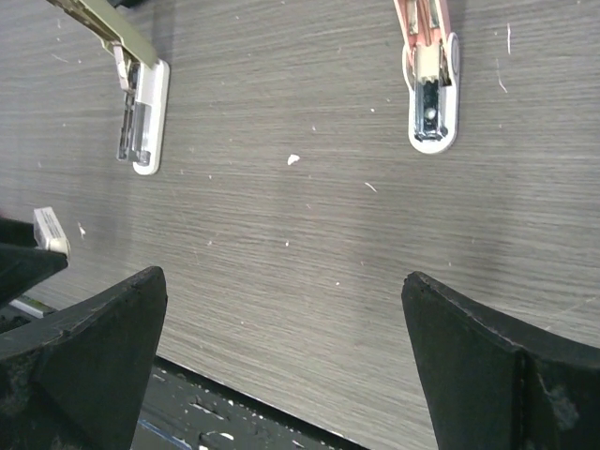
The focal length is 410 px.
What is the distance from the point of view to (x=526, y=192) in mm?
224

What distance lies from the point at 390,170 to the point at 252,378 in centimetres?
19.3

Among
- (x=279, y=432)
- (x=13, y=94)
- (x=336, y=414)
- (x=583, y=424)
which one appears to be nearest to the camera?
(x=583, y=424)

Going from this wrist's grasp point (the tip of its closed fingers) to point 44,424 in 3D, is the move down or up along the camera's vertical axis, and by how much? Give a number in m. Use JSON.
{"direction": "down", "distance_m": 0.018}

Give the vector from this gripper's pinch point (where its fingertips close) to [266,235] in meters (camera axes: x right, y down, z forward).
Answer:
(-0.020, -0.012, 0.164)

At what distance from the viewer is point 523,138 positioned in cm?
22.5

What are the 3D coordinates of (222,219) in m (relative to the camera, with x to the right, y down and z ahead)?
(-0.064, -0.004, 0.336)

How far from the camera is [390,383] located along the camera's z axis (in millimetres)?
263

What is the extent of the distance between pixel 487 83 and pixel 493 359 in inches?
7.77

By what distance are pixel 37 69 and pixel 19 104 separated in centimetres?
5.6

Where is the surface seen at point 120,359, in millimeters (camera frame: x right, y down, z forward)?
(-49, 36, 108)

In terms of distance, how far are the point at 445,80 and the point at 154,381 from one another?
0.352m

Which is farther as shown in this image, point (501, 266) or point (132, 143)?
point (132, 143)

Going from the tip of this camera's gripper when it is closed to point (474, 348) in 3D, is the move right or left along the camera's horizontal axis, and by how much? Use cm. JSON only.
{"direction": "right", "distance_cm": 4.6}

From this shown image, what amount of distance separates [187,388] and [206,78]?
272 millimetres

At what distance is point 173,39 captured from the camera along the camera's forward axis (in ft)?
1.198

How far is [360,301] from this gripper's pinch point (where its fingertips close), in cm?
13.7

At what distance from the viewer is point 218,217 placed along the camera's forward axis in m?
0.338

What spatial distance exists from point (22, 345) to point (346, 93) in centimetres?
24.8

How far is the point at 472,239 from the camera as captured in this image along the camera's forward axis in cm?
23.8

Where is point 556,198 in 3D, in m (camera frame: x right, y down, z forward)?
(0.136, -0.014, 0.217)

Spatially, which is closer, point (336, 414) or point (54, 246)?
point (336, 414)

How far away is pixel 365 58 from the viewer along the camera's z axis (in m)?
0.272

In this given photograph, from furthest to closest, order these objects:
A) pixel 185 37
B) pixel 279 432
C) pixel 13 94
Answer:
pixel 13 94 > pixel 185 37 > pixel 279 432

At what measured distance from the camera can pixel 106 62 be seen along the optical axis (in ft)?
1.366

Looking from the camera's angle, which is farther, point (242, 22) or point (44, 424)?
point (242, 22)

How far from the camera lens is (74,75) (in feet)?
1.462
